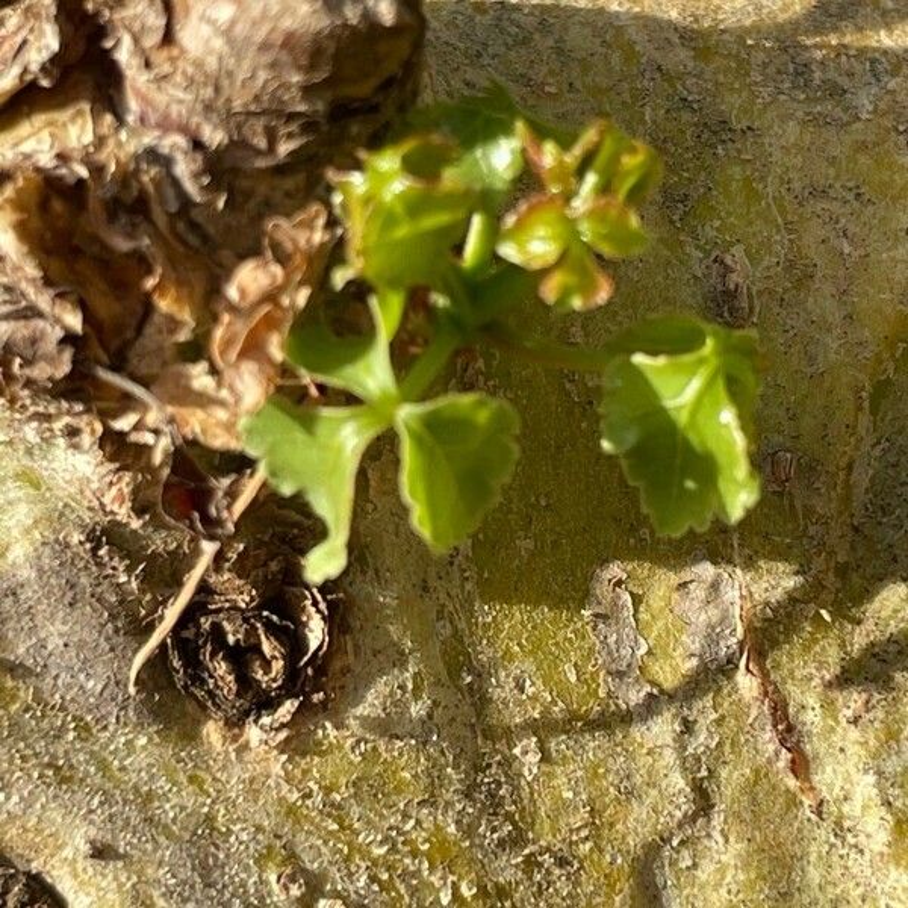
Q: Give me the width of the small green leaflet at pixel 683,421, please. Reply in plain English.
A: The estimated width of the small green leaflet at pixel 683,421 is 1.0 centimeters.
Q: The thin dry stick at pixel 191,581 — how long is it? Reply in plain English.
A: The longest visible dimension of the thin dry stick at pixel 191,581 is 1.8 centimeters.
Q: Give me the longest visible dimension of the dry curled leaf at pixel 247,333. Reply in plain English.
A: The maximum extent of the dry curled leaf at pixel 247,333 is roughly 1.7 centimeters.
